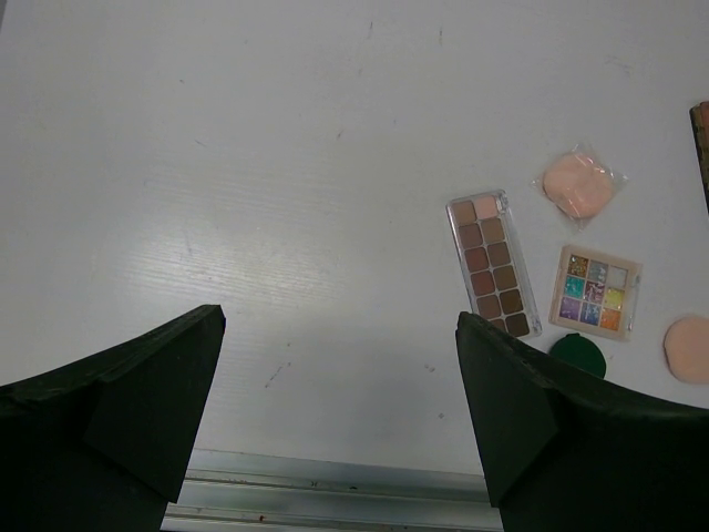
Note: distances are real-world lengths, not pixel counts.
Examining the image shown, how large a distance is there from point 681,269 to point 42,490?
0.479 metres

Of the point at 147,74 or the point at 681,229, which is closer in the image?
the point at 147,74

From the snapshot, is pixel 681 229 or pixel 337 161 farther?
pixel 681 229

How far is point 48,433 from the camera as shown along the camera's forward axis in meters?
0.066

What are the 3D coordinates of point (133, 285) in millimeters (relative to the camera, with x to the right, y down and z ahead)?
(-177, 12, 346)

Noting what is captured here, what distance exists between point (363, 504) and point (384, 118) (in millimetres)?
327

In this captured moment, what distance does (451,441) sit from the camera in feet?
1.178

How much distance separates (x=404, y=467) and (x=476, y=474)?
0.202ft

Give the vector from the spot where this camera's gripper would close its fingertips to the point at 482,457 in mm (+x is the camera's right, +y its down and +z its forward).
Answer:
(41, 35, -30)

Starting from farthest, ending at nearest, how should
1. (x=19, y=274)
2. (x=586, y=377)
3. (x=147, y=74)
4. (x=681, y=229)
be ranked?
1. (x=681, y=229)
2. (x=147, y=74)
3. (x=19, y=274)
4. (x=586, y=377)

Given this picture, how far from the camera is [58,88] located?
0.355 meters

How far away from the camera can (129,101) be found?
36.0 cm

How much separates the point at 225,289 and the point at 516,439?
0.295 m

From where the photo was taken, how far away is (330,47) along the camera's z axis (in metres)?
0.382

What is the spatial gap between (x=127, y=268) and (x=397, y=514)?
0.297 meters

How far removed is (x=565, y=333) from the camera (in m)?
0.376

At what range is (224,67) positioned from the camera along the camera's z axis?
0.371 metres

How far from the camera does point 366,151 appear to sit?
37.5 cm

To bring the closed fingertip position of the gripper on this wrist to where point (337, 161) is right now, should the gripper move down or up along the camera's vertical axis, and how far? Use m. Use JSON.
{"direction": "up", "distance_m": 0.110}

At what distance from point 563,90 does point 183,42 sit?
343 millimetres

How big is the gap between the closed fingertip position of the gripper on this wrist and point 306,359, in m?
0.214

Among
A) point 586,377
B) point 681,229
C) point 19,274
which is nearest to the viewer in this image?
point 586,377

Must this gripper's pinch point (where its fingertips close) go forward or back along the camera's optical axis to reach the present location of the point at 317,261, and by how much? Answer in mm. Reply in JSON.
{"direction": "forward", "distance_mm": 213}

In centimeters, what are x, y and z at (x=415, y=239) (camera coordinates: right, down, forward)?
(5.2, -2.6, 37.2)

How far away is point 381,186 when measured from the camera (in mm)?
374

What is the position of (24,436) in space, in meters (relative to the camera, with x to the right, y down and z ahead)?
(-0.047, 0.024, 0.061)
